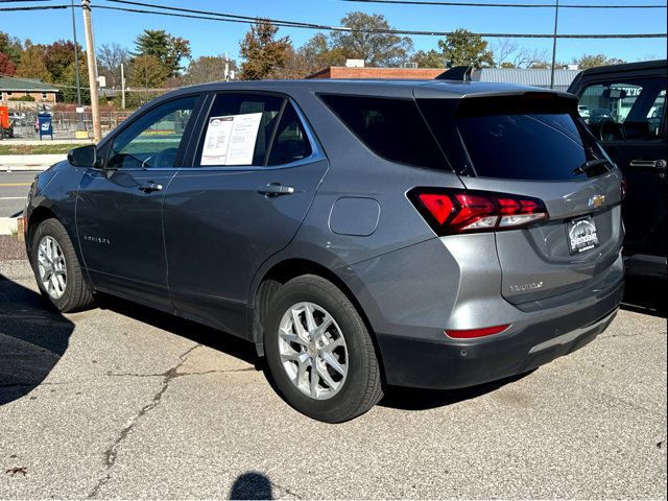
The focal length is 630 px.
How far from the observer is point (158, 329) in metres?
5.06

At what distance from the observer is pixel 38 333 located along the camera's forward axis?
493 centimetres

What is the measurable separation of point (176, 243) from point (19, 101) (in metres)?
78.8

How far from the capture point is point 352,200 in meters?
3.18

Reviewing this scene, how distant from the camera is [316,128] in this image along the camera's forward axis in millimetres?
3506

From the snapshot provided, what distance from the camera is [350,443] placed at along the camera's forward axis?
3.28 meters

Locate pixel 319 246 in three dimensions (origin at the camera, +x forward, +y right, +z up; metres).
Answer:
(3.24, -0.07, 0.02)

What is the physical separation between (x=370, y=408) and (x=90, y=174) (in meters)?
2.96

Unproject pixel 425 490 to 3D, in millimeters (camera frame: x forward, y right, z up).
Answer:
(2865, 413, -1084)

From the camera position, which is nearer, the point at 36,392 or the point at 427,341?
the point at 427,341

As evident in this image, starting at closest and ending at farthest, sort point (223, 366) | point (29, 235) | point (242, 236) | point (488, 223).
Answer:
point (488, 223) < point (242, 236) < point (223, 366) < point (29, 235)

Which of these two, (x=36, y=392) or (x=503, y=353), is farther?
(x=36, y=392)

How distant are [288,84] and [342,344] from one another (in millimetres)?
1629

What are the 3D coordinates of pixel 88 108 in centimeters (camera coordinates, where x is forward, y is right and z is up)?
(6100, -2368, 1373)

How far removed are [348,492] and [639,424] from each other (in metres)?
1.75

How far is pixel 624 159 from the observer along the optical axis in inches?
204

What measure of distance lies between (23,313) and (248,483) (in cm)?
340

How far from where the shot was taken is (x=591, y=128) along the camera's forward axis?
5.48m

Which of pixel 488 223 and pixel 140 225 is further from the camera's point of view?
pixel 140 225

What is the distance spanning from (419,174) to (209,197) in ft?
4.74

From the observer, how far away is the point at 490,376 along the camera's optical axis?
3023 millimetres

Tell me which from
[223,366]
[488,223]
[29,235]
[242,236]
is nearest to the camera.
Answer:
[488,223]

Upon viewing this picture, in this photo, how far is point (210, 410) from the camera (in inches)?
144
